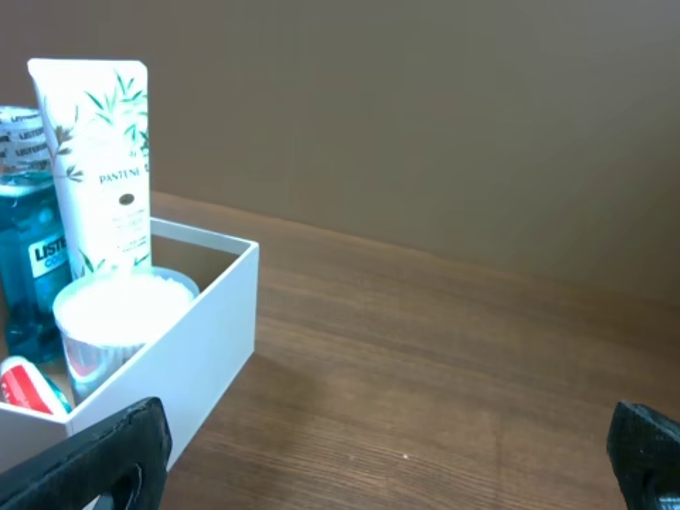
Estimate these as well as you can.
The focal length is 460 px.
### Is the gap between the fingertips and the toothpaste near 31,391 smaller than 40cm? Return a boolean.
true

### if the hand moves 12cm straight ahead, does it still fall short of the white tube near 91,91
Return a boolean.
true

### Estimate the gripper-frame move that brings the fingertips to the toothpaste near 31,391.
22.4cm to the left, 11.9cm down and 14.2cm forward

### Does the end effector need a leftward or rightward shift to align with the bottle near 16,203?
left

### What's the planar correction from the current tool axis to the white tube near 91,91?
18.5cm to the left and 4.7cm up

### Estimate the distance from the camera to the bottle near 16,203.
27.3cm

